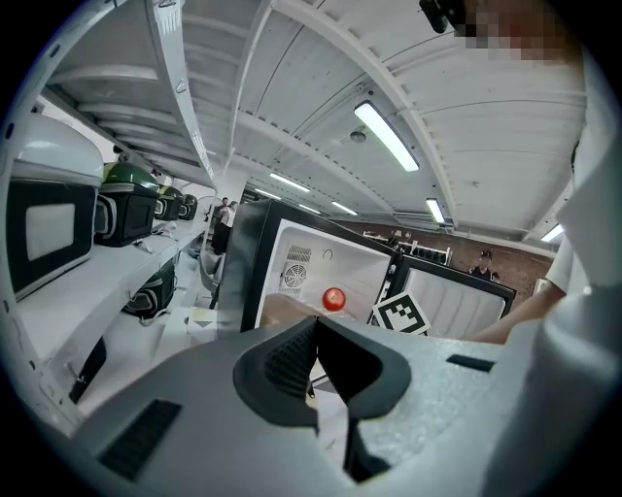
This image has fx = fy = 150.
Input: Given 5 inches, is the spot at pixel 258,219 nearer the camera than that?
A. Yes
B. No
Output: B
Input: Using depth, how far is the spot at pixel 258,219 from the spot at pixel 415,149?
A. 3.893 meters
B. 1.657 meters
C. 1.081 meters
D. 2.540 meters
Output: D
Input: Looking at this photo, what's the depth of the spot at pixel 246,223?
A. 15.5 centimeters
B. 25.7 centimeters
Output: B
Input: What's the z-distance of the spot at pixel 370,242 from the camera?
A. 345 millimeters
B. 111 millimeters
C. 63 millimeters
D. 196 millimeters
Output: A
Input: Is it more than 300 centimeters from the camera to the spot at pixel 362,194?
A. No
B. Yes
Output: B
